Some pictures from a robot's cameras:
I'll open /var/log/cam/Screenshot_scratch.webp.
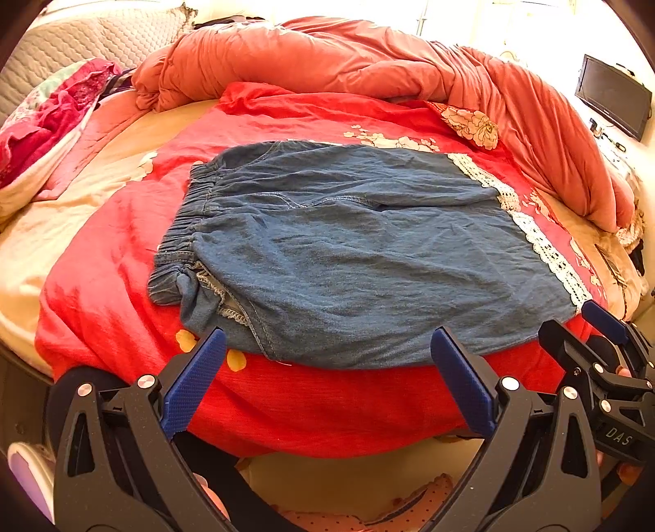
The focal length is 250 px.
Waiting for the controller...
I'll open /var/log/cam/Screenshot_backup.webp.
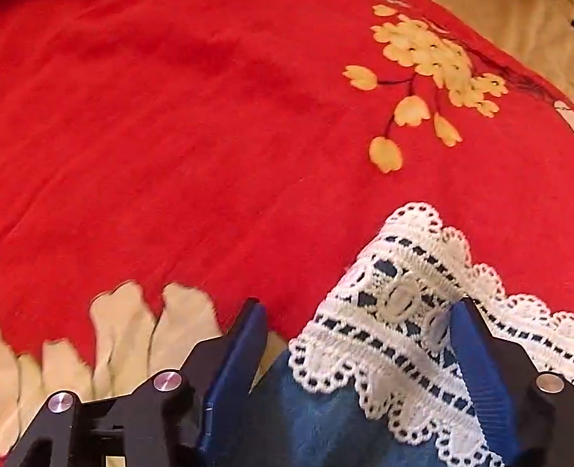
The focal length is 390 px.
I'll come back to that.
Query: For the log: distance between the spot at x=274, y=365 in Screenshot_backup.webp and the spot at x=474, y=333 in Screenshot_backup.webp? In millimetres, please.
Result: 55 mm.
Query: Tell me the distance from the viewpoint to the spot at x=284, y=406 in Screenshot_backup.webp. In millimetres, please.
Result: 98 mm.
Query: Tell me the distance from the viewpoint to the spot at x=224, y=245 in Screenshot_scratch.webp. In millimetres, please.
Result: 184 mm.
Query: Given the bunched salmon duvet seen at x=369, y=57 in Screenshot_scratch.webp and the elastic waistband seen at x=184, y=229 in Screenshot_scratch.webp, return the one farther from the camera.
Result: The bunched salmon duvet.
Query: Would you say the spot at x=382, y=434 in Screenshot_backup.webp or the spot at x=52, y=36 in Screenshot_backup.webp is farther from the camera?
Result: The spot at x=52, y=36 in Screenshot_backup.webp.
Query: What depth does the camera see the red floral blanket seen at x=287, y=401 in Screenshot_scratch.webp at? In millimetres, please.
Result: 152 mm.
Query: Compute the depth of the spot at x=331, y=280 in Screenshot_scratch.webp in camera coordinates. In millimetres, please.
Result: 188 mm.
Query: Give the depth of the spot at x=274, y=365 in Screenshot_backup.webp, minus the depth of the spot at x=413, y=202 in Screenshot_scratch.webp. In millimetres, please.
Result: -188 mm.
